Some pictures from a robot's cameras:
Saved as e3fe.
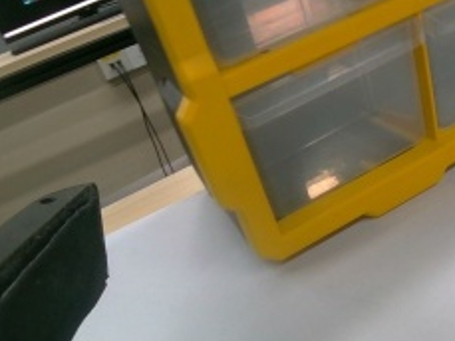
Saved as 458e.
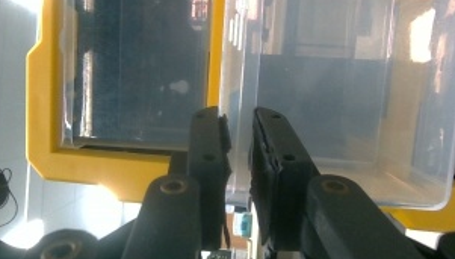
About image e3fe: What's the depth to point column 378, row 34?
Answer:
Maybe 0.221 m.
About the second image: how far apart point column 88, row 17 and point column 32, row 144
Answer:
Just about 0.077 m.
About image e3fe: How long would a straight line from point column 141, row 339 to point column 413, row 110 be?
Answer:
Estimated: 0.211 m.
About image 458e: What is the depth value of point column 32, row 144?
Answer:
0.173 m or so.
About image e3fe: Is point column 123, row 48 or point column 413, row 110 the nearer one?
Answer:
The closer one is point column 413, row 110.
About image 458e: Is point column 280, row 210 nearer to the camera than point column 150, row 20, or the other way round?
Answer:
point column 280, row 210
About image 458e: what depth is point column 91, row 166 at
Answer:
0.172 m or so.
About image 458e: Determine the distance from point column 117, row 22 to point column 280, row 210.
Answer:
Just about 0.146 m.
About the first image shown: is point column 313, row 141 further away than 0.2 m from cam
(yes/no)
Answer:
yes
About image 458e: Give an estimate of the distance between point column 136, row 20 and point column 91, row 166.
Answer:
Just about 0.083 m.
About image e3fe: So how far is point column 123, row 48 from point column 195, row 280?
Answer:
Roughly 1.159 m.
